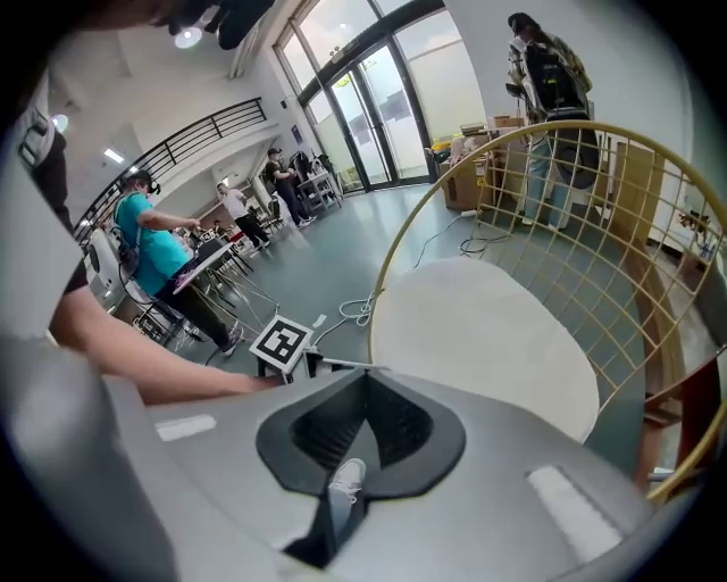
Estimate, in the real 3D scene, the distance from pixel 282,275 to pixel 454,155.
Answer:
Approx. 2.23m
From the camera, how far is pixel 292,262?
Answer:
Approx. 2.06m
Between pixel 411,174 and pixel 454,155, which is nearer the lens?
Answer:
Pixel 454,155
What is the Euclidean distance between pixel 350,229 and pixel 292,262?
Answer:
Approx. 0.85m
